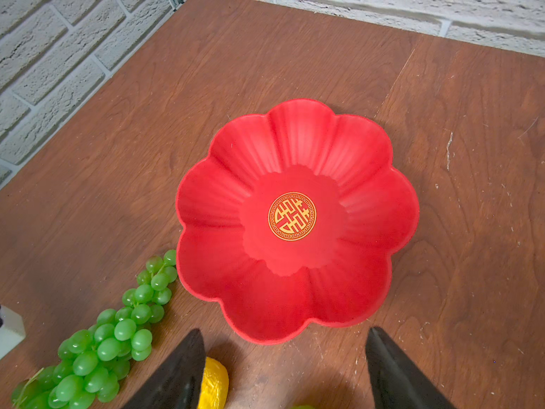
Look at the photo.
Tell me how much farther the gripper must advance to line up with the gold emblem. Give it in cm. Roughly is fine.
20 centimetres.
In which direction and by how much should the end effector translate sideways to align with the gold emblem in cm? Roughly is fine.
Right by 1 centimetre.
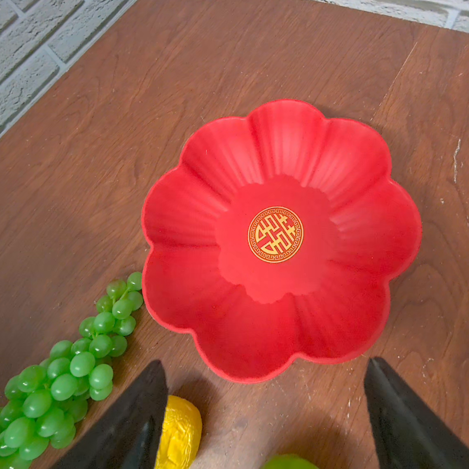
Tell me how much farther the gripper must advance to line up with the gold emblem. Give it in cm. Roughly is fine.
20 centimetres.
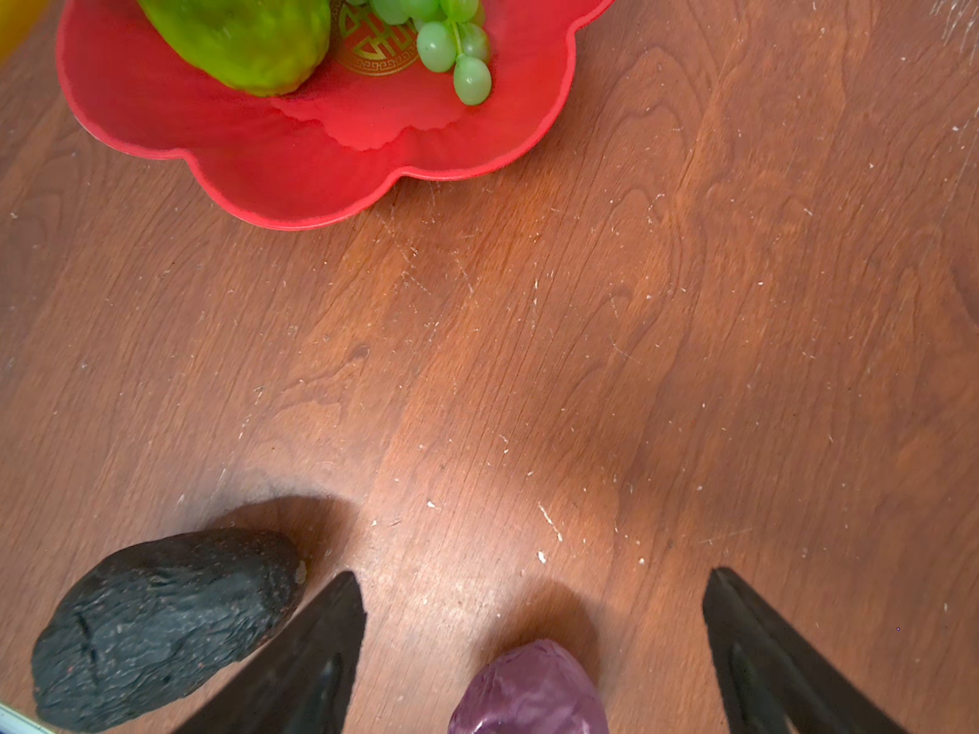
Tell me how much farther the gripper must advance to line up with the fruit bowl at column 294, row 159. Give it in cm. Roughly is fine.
16 centimetres.
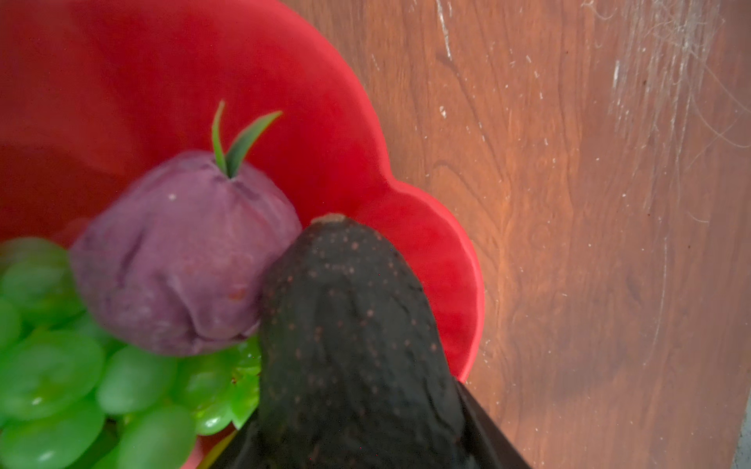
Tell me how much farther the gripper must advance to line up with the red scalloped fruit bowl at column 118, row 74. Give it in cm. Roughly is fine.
3 centimetres.
